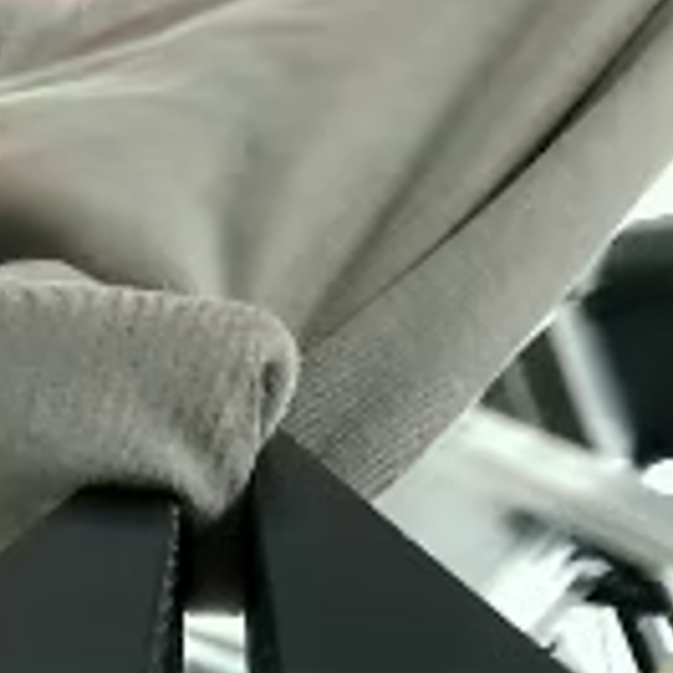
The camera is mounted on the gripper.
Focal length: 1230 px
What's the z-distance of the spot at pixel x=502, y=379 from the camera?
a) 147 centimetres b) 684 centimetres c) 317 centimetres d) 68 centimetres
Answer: d
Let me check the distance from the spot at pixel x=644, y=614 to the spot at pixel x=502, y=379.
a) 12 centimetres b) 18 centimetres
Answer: b
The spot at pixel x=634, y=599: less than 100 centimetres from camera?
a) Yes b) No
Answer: a
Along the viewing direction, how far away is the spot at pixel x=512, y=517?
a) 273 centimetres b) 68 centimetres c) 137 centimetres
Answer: b
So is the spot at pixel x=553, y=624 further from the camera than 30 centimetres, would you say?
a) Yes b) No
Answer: a
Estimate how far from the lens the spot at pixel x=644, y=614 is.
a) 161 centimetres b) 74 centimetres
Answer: b
